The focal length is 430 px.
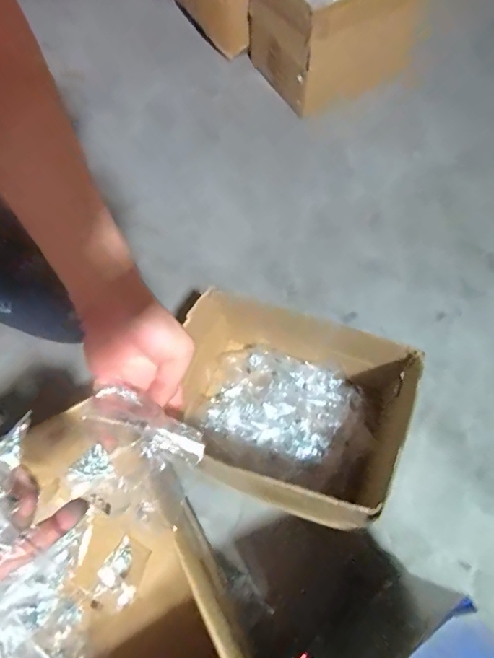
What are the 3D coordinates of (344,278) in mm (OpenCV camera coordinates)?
(213, -111, 936)

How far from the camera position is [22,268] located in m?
0.574

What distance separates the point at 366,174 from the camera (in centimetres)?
101.4

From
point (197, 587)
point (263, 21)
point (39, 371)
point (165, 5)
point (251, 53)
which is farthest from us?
point (165, 5)

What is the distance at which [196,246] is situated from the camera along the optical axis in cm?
113.6

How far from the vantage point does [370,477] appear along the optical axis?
58.6 centimetres

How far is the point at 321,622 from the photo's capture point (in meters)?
0.623

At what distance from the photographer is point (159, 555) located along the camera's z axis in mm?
683

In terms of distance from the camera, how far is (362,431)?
0.703m

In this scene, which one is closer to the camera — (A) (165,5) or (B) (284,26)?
(B) (284,26)

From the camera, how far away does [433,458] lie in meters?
0.748

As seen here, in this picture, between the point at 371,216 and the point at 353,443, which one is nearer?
the point at 353,443

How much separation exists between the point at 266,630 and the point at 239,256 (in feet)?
2.504

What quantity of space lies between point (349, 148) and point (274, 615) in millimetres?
990

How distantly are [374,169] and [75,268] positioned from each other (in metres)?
0.869

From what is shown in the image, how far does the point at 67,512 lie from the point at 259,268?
2.554 feet

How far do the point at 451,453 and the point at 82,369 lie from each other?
72.0cm

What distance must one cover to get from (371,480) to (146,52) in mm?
1339

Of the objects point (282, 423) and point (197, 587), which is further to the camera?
point (282, 423)

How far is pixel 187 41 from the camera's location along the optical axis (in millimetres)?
1238

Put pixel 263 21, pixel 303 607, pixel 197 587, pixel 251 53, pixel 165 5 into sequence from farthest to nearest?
pixel 165 5, pixel 251 53, pixel 263 21, pixel 303 607, pixel 197 587

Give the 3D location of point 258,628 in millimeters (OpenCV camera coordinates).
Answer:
(17, 428, 617)

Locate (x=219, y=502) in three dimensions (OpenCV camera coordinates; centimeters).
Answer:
(-4.6, 28.8, 71.5)
